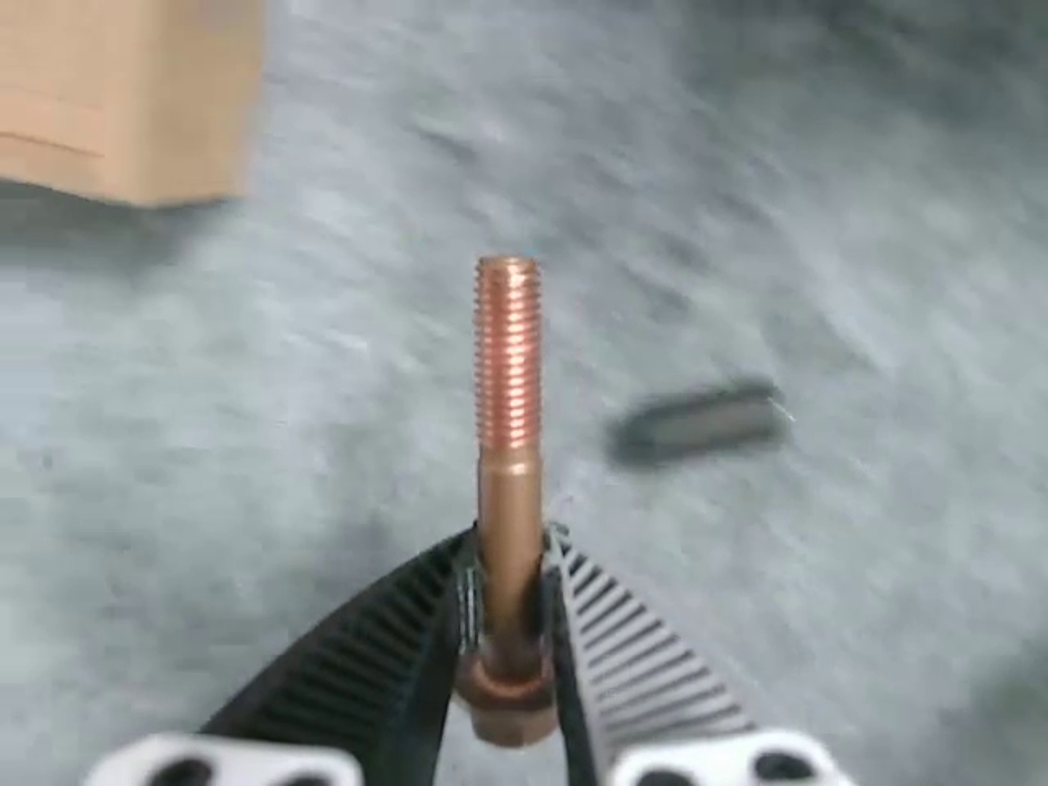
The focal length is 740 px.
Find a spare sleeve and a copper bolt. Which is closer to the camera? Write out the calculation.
Spare sleeve: pixel (696, 421), depth ≈ 20.2 cm
Copper bolt: pixel (510, 410), depth ≈ 10.4 cm
Compare the depths: 10.4 < 20.2
Closer: copper bolt
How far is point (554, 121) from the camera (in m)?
0.172
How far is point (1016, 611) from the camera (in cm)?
22.4
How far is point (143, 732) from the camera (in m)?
0.259
